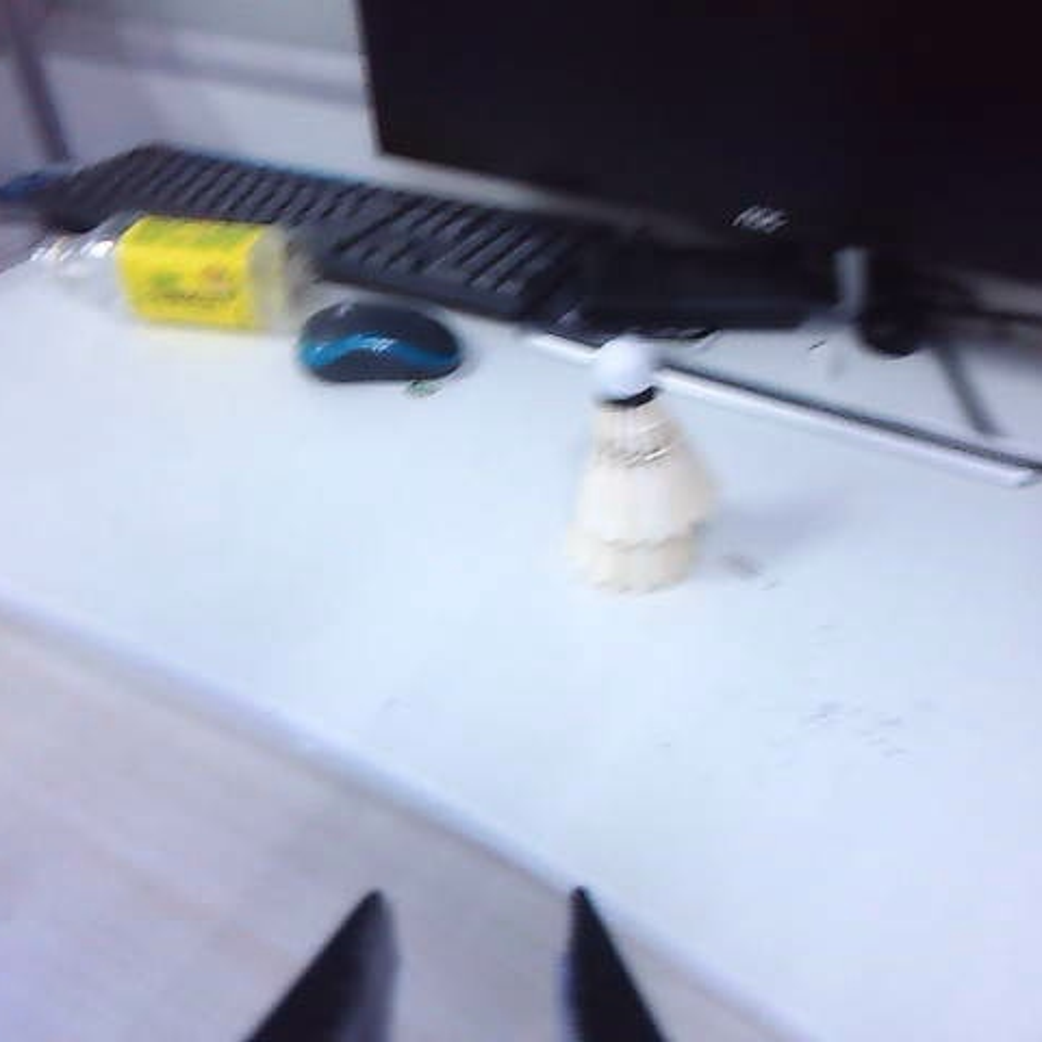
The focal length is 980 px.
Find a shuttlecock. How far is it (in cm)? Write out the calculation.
Position in the image: (645, 498)
Endpoints: (592, 458), (706, 475)
Size in the image = √((706 − 592)² + (475 − 458)²) = 115 px
Physical size ≈ 5.1 cm
Depth = focal length × physical size ÷ size in the image = 980 × 5.1 ÷ 115 = 43.5 cm
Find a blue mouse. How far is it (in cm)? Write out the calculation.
Position in the image: (352, 341)
Endpoints: (300, 341), (456, 341)
Size in the image = 456 − 300 = 156 px
Physical size ≈ 9.0 cm
Depth = focal length × physical size ÷ size in the image = 980 × 9.0 ÷ 156 = 56.5 cm
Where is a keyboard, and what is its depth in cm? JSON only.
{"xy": [448, 250], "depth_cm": 66.8}
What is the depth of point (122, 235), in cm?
61.2
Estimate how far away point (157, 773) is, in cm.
44.0
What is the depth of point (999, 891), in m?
0.33
